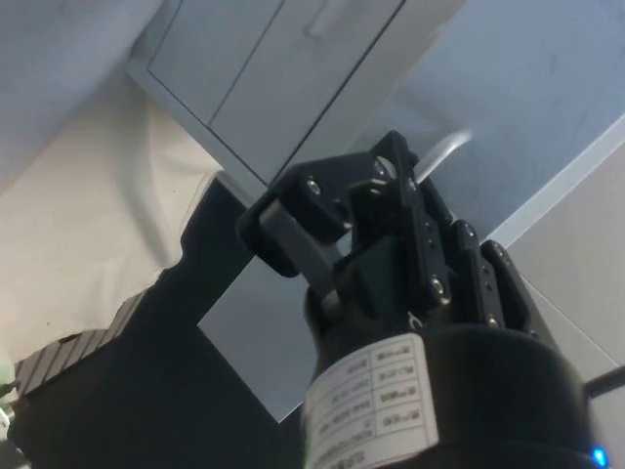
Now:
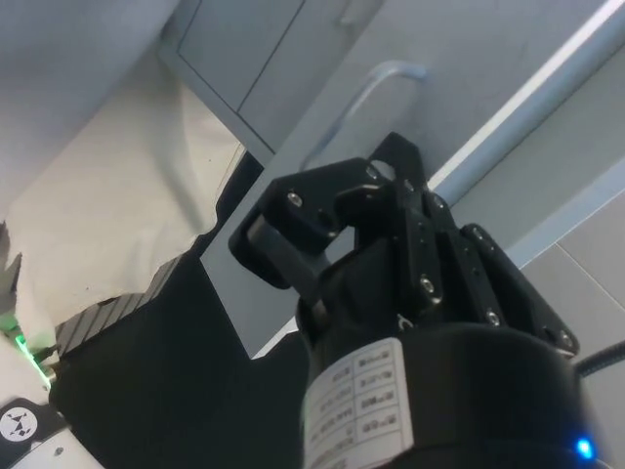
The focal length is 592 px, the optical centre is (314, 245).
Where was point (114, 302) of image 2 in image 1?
[75, 340]
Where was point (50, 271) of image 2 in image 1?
[10, 302]
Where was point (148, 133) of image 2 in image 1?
[114, 157]
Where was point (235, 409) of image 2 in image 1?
[202, 450]
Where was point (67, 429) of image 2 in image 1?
[26, 465]
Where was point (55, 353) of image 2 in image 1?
[14, 390]
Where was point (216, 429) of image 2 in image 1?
out of view
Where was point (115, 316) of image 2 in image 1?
[76, 355]
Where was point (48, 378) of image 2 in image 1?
[7, 416]
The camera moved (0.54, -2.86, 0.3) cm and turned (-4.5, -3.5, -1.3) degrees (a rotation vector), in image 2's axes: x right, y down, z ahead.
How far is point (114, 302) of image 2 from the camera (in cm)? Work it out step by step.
In image 1: (75, 340)
Lens distortion: small
With the camera's turn undone = (75, 340) rotated by (4.5, 3.5, 1.3) degrees = (117, 286)
Disparity in y = 286 − 302 = -16 px
Pixels from centre = 286 − 245 = 41 px
Depth = (focal length × move down − pixels from centre × move ahead) ÷ disparity = (592 × (-2.86) − 41 × 0.3) ÷ (-16) = (-1693.12 − 12.3) ÷ (-16) = -1705.42 ÷ (-16) = 106.6 cm
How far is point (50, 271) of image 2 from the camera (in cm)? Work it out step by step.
In image 1: (10, 302)
Lens distortion: small
With the camera's turn undone = (10, 302) rotated by (4.5, 3.5, 1.3) degrees = (55, 248)
Disparity in y = 248 − 271 = -23 px
Pixels from centre = 248 − 245 = 3 px
Depth = (focal length × move down − pixels from centre × move ahead) ÷ disparity = (592 × (-2.86) − 3 × 0.3) ÷ (-23) = (-1693.12 − 0.9) ÷ (-23) = -1694.02 ÷ (-23) = 73.7 cm
